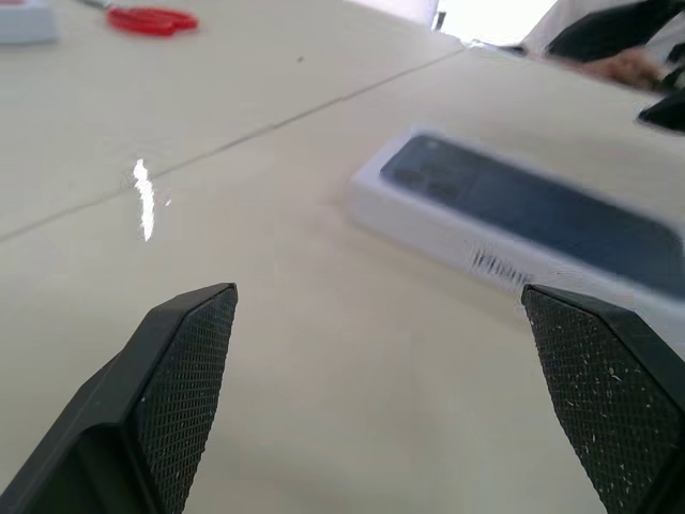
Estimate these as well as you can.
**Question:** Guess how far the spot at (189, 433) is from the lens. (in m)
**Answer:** Roughly 0.073 m.

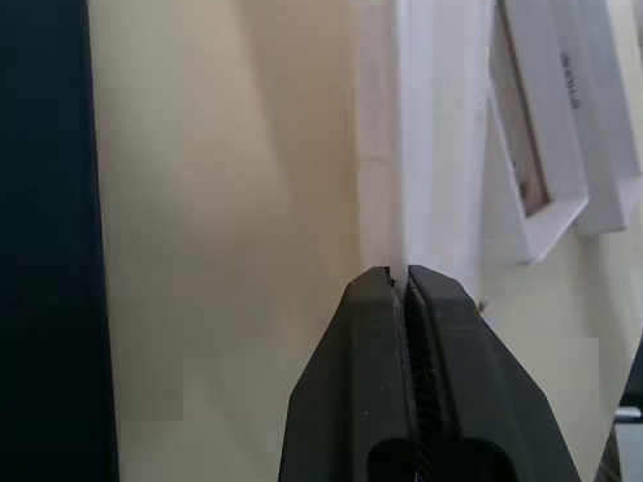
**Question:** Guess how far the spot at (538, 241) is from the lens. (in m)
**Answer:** Roughly 0.217 m.

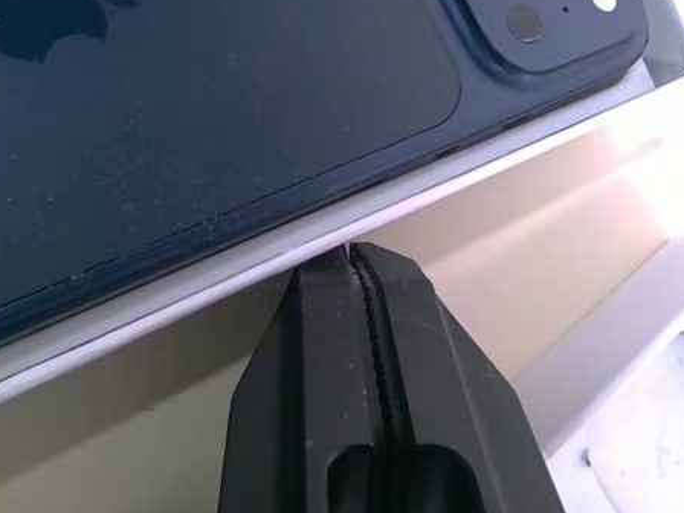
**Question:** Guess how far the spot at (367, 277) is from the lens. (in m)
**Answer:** Roughly 0.083 m.

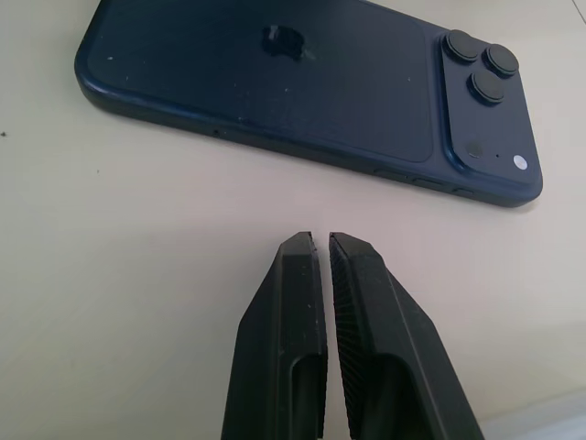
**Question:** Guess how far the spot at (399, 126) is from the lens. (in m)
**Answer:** Roughly 0.124 m.

